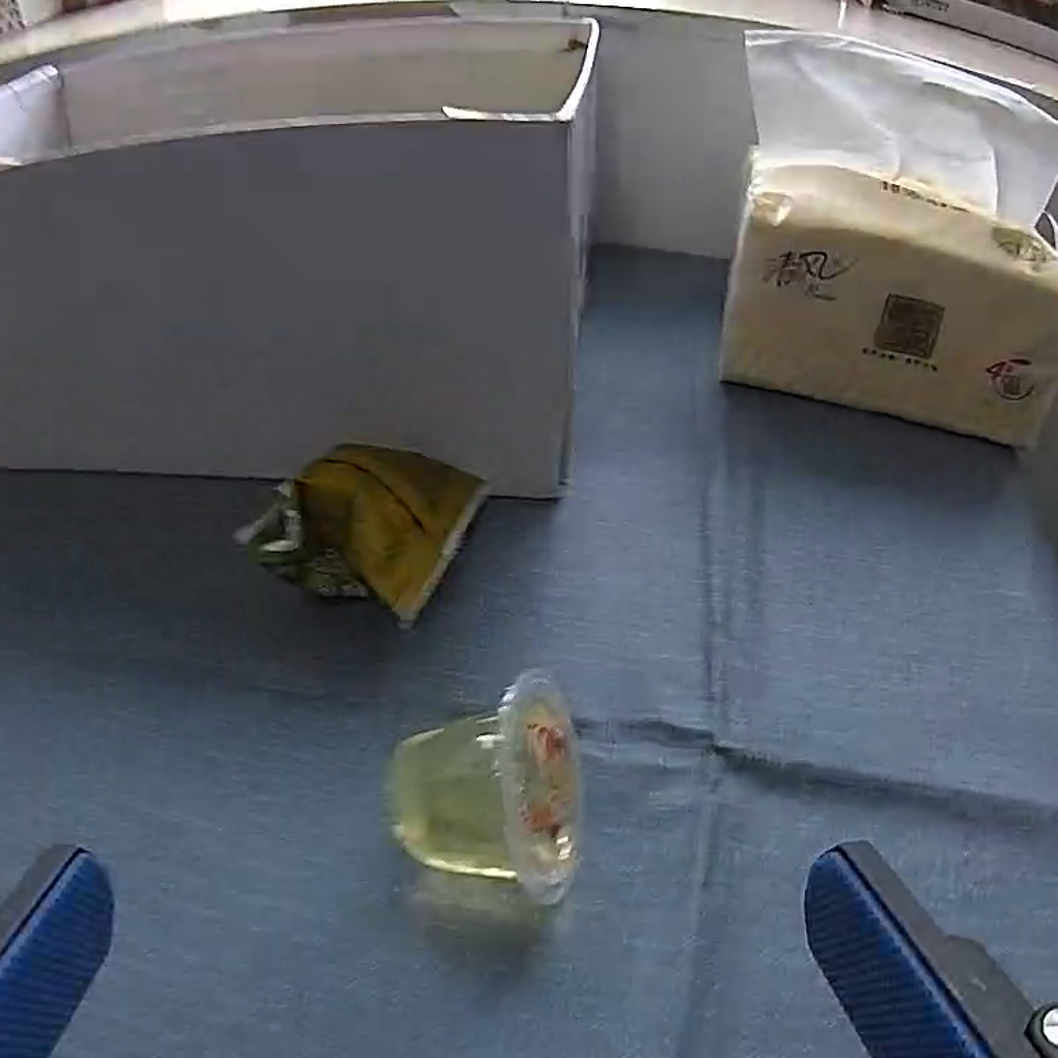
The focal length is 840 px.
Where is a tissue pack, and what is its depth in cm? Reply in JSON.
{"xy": [877, 294], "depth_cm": 25.3}
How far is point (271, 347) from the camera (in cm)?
23.5
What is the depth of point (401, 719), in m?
0.210
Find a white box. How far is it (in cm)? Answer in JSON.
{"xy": [243, 251], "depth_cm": 21.2}
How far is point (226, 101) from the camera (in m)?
0.357
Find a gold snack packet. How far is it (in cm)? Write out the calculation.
Position in the image: (364, 522)
Edge pixels: (290, 479), (449, 563)
Size in the image = sqrt((449 - 290)**2 + (563 - 479)**2) = 180 px
Real size ~ 4.9 cm
Distance = focal length * real size / size in the image = 840 * 4.9 / 180 = 22.9 cm
